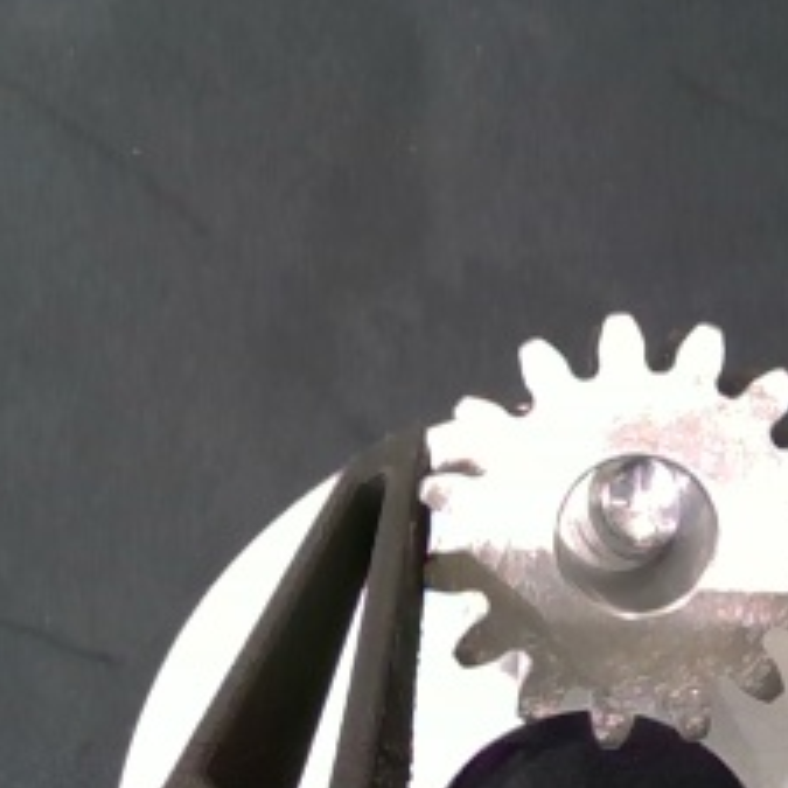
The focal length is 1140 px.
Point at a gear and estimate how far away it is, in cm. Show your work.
Position in the image: (635, 530)
Opposite edges: (619, 316), (652, 717)
Span in pixels = sqrt((652 - 619)^2 + (717 - 316)^2) = 402 px
Physical span: about 3.8 cm
Depth = focal length * physical span / span in pixels = 1140 * 3.8 / 402 = 10.8 cm
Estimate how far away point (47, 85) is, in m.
0.171
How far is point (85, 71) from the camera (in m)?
0.171
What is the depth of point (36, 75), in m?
0.171
